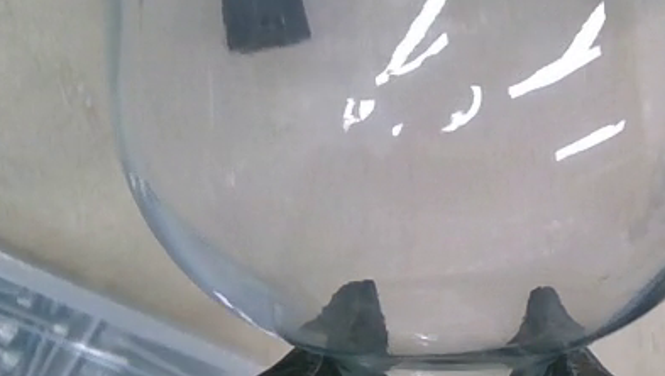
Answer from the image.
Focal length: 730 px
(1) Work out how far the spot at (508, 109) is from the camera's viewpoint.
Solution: Around 71 millimeters.
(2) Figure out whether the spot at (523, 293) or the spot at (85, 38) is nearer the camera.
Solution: The spot at (523, 293) sits closer.
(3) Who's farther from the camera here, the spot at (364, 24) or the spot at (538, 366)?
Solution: The spot at (538, 366) is further.
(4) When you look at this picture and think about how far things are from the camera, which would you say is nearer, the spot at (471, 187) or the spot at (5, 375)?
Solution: Looks like the spot at (471, 187).
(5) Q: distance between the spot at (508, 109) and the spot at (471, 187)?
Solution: I'd say 9 millimeters.
